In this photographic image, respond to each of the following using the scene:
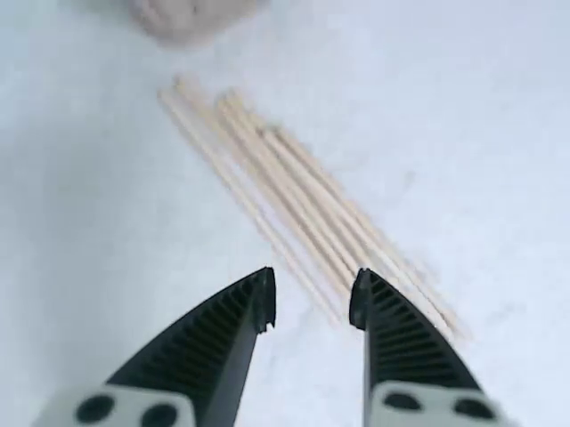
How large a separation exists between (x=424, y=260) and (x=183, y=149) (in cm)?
17.2

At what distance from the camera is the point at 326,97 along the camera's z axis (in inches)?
9.88

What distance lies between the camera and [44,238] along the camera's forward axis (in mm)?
242

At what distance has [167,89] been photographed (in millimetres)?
241

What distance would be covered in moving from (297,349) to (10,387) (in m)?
0.184

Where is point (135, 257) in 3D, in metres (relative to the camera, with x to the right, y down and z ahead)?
(-0.098, 0.027, 0.250)

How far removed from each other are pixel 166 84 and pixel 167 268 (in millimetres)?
112

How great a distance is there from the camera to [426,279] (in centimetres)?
27.1

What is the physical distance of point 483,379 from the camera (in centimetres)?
28.5

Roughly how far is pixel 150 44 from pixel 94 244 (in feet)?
0.407

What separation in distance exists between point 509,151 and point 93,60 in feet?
0.872

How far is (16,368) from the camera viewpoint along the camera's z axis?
0.251m

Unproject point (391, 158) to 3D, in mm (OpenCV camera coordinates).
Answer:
(63, -36, 259)

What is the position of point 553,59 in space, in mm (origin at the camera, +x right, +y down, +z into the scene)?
(171, -102, 264)

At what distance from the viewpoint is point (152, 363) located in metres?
0.087

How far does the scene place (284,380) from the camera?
10.68 inches

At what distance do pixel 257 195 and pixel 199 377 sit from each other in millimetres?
174

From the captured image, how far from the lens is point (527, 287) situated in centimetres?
27.8
